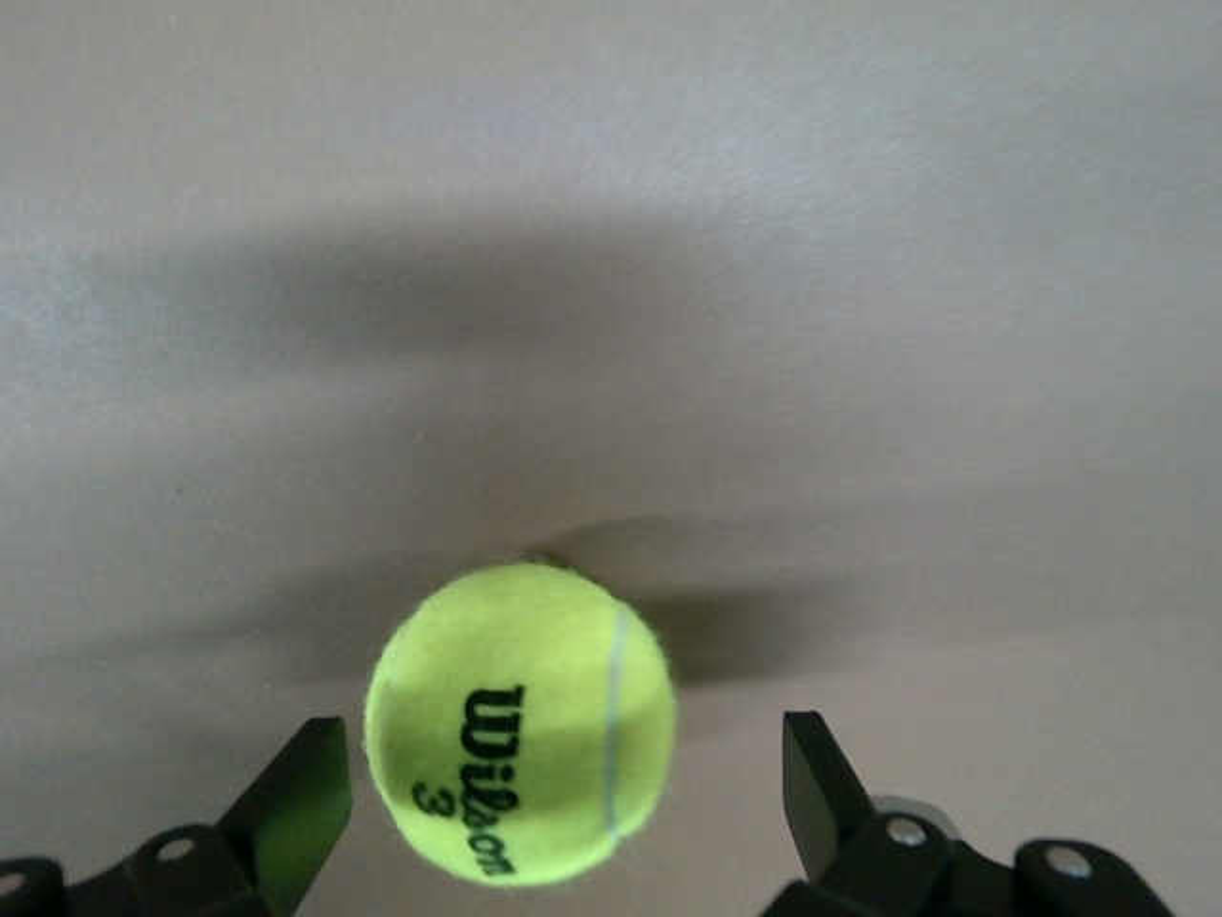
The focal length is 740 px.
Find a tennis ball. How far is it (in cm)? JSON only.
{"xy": [520, 705], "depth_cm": 13.7}
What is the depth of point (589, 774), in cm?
13.9
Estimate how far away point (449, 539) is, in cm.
18.4
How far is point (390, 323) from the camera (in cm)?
16.9
